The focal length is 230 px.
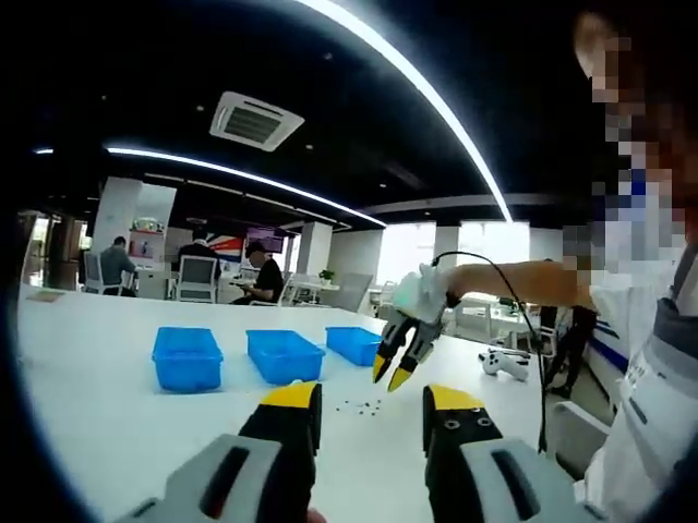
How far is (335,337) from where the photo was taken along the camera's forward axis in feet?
1.950

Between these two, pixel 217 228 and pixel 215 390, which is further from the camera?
pixel 217 228

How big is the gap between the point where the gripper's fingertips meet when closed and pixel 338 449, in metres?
0.180

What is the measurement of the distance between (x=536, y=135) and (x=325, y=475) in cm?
301.4

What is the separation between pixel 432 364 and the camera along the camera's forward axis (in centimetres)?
57.0

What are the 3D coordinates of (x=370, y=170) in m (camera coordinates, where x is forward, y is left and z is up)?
(3.161, -0.080, 1.643)

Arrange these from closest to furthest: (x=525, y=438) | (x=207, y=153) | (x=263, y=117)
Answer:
1. (x=525, y=438)
2. (x=263, y=117)
3. (x=207, y=153)

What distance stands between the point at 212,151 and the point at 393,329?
363.3 centimetres

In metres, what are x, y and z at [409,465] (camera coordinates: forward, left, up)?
(0.196, -0.051, -0.212)

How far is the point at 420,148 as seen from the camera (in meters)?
2.465

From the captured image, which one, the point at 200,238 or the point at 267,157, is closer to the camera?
the point at 200,238

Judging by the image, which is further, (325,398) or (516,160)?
(516,160)

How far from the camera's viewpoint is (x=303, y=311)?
3.801 feet

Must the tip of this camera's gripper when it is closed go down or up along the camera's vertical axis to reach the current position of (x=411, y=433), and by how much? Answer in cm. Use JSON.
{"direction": "down", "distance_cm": 16.2}

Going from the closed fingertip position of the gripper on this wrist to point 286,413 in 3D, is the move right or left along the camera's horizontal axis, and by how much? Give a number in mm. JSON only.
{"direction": "left", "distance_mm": 30}

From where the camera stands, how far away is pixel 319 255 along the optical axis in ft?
17.413

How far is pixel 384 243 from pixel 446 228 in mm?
1465

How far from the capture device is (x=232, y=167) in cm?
290.7

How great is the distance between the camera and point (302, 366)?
389 mm

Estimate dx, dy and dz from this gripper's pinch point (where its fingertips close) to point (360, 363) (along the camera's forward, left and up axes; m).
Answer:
(0.395, 0.008, -0.146)

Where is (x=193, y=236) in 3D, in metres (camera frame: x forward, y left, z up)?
(2.128, 2.026, 0.513)

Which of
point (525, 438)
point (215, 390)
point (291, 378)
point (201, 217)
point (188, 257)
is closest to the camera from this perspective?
point (525, 438)

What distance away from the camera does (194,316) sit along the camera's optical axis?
25.19 inches

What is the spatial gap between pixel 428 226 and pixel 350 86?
3.671 meters

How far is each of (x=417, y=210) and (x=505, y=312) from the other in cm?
256.6

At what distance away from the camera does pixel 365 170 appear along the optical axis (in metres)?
3.169

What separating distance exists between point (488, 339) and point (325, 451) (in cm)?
199.5
